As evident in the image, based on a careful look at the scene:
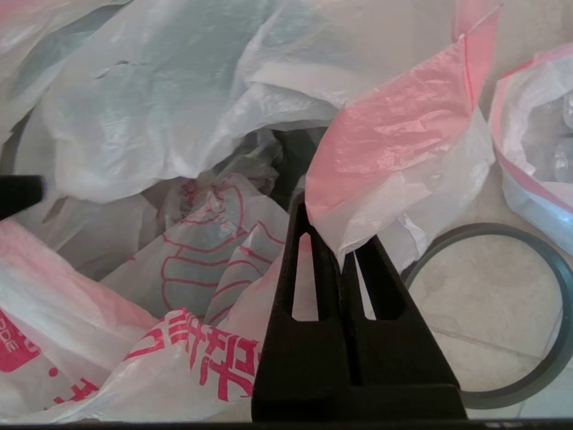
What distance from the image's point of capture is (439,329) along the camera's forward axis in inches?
20.58

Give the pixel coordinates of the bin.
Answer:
(295, 155)

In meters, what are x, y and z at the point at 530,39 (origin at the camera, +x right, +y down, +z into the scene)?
(0.304, -0.220, 0.464)

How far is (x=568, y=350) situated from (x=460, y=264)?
19.2 centimetres

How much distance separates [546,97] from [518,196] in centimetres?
11.5

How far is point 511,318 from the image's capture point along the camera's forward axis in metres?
0.517

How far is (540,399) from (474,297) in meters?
0.185

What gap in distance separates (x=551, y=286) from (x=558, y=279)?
0.48 inches

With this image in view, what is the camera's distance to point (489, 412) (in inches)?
21.00

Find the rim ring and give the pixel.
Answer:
(557, 334)

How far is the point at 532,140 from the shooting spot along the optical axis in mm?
419

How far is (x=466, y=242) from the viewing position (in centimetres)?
50.3

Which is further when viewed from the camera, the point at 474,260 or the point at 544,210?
the point at 474,260

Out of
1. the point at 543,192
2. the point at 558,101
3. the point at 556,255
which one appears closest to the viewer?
the point at 543,192

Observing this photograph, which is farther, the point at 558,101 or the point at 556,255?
the point at 556,255

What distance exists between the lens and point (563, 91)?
41.2 cm

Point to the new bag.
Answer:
[175,262]

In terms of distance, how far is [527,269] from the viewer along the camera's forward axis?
0.506 meters

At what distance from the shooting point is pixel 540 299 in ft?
1.677

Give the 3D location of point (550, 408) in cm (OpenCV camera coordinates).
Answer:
(37.9, 27.8, 53.2)
